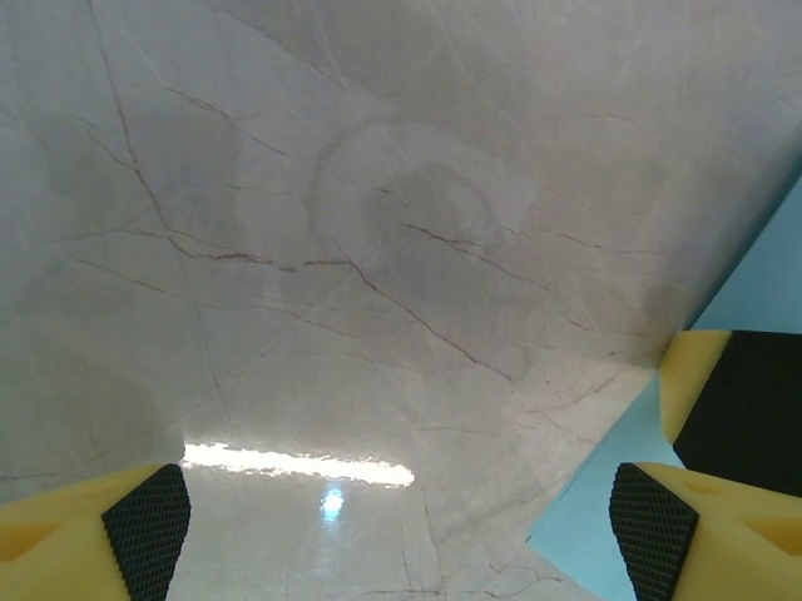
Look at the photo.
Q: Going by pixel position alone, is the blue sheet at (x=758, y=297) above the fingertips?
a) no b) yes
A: b) yes
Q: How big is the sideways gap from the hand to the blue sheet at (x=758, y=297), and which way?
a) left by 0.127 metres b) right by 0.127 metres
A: b) right by 0.127 metres
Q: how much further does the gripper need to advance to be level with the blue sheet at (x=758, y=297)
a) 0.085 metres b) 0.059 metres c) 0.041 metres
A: a) 0.085 metres
